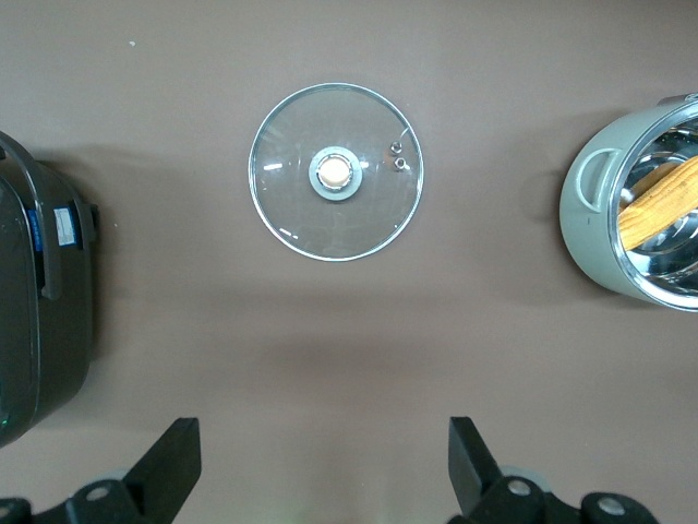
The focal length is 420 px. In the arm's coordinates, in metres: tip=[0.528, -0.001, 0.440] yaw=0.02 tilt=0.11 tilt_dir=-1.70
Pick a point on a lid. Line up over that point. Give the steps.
Lid: at (336, 173)
Going straight down, the gripper lands at: (350, 248)
Offset right in the picture: about -0.014 m
Offset up in the picture: about 0.105 m
Picture right, in the arm's axes = (cos(yaw), sin(yaw)) = (cos(0.02), sin(0.02)) = (1.000, 0.020)
Picture up, in the arm's axes = (-sin(yaw), cos(yaw)) = (-0.020, 1.000)
Move = offset right * picture right + offset up * picture up = -0.014 * (1.000, 0.020) + 0.105 * (-0.020, 1.000) = (-0.016, 0.105) m
New position = tip + move = (0.528, -0.001) + (-0.016, 0.105) = (0.512, 0.104) m
Length of the move = sqrt((-0.016)^2 + 0.105^2) = 0.106 m
Lined up before the move (within 0.02 m)? 0.106 >= 0.02, so no
